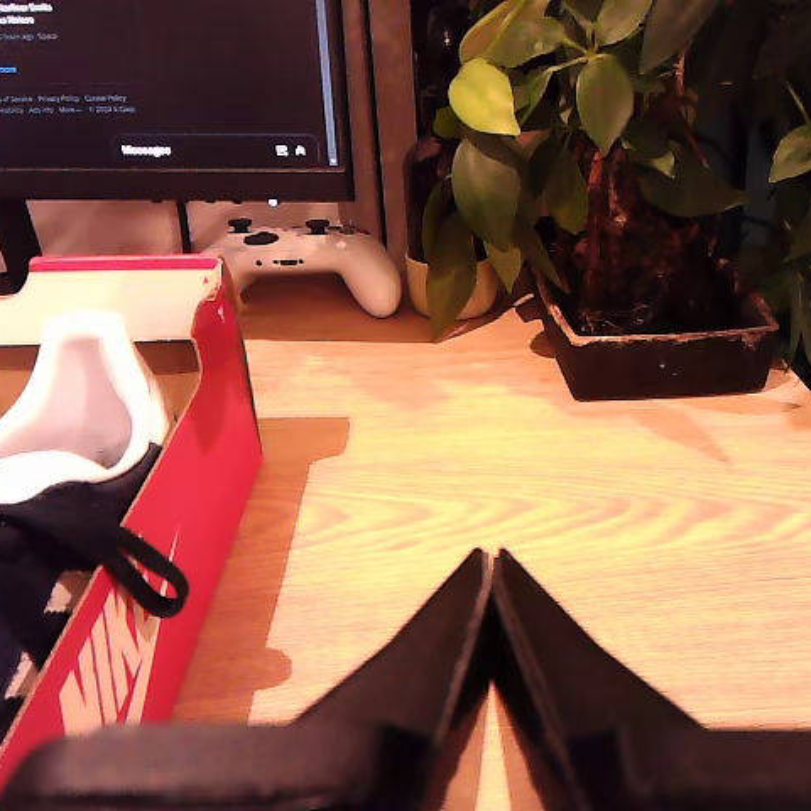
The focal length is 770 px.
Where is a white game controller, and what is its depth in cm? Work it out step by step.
Location: (316, 249)
Endpoints: (217, 241), (399, 278)
Apparent size = √((399 - 217)² + (278 - 241)²) = 186 px
Actual size ≈ 13.9 cm
Distance from the camera = focal length × actual size / apparent size = 770 × 13.9 / 186 = 57.5 cm
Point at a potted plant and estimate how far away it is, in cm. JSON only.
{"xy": [587, 102], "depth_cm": 35.7}
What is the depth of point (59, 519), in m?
0.220
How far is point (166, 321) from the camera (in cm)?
33.2
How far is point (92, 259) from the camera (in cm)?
34.3
